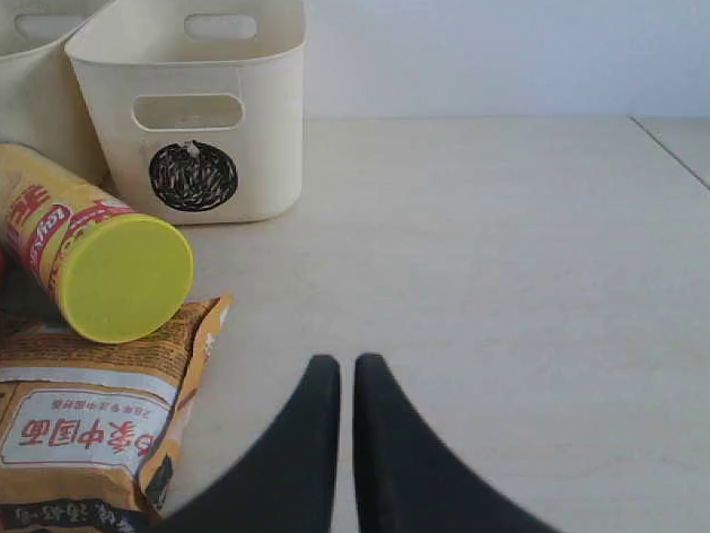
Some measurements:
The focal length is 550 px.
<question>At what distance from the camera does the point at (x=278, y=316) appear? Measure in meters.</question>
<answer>0.393 metres</answer>
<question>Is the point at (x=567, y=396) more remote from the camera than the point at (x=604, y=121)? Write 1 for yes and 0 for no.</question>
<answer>0</answer>
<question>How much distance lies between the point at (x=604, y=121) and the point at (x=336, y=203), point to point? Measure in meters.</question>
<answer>0.364 metres</answer>
